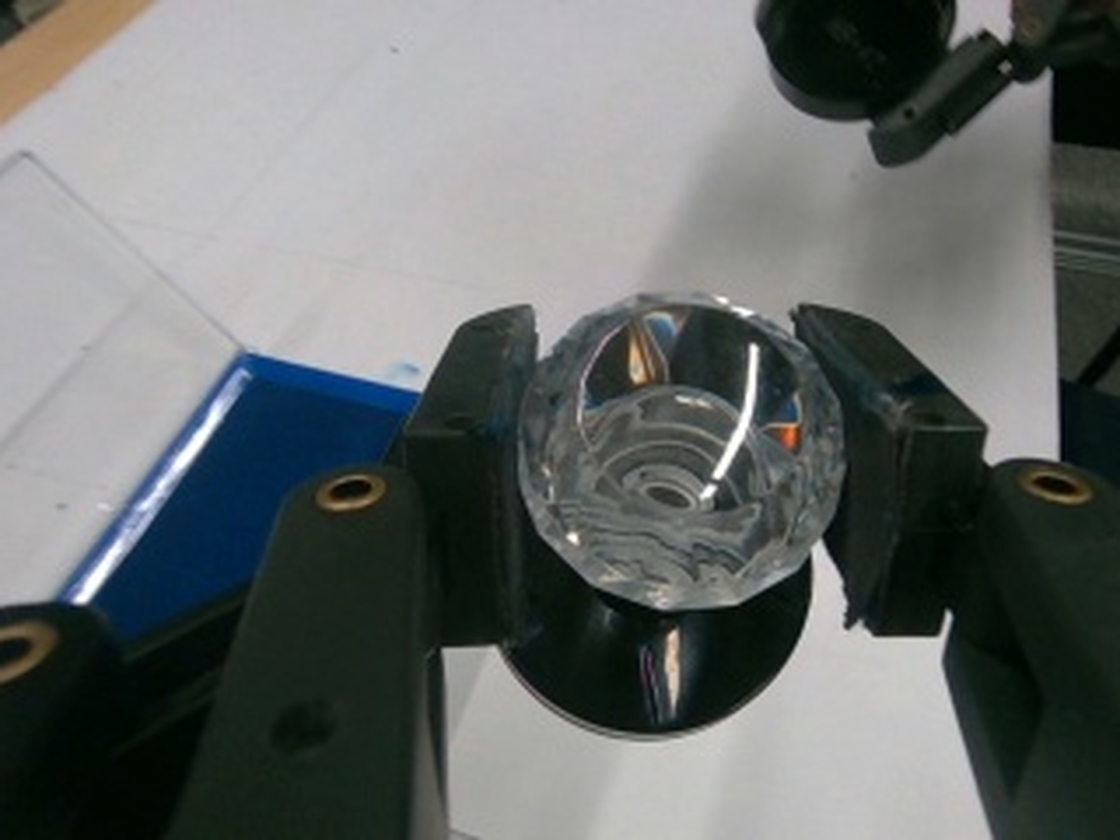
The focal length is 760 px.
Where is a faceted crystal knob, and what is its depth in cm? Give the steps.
Pixel: (680, 418)
Edge pixels: (680, 295), (680, 607)
Span in pixels = 607 - 295 = 312 px
Physical span ≈ 4.1 cm
Depth = focal length × physical span / span in pixels = 760 × 4.1 / 312 = 10.0 cm
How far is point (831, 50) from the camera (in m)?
0.227
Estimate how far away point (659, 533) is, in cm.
9.0
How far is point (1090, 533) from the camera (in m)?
0.069
